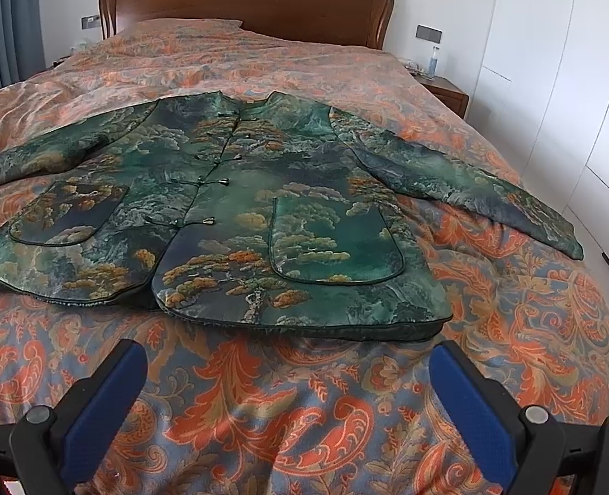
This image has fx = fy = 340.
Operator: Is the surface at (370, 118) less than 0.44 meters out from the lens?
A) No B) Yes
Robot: A)
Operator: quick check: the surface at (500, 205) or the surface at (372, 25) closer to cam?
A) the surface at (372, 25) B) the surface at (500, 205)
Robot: B)
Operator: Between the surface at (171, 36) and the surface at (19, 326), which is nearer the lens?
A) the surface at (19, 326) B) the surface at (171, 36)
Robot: A)
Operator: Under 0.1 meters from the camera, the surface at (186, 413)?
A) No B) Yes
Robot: A)
